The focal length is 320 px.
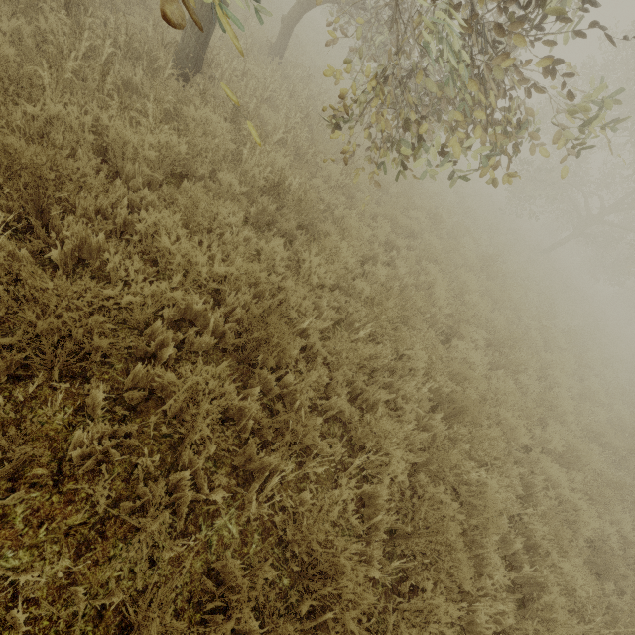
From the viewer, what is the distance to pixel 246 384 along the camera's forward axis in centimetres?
330

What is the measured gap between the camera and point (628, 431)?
8.13 metres

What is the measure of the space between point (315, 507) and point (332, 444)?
32.4 inches

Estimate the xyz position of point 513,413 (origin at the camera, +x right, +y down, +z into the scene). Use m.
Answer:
(3.30, 1.61, 5.34)

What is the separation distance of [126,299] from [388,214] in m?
6.21

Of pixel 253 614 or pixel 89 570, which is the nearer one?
pixel 89 570

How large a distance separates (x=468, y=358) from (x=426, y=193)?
6.85m

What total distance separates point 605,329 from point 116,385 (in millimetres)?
21258

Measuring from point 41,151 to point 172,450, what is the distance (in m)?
2.91

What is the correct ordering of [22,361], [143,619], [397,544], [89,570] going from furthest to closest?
[397,544] > [22,361] > [89,570] > [143,619]

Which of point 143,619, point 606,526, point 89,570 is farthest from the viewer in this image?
point 606,526

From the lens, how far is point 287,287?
3734 millimetres

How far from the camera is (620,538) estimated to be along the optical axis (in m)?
5.29

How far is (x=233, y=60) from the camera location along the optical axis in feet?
22.7

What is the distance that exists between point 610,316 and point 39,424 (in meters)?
30.4

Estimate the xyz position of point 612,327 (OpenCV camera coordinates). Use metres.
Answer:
(18.13, 0.64, 19.50)

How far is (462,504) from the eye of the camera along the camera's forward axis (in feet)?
13.4

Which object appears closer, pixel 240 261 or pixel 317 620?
pixel 317 620

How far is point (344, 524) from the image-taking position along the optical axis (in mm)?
2812

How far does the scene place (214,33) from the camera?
733 cm

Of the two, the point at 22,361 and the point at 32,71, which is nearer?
the point at 22,361

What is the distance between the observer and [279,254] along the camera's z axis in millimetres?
4254

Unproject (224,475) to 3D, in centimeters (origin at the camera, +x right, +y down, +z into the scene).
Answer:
(-75, 129, 258)
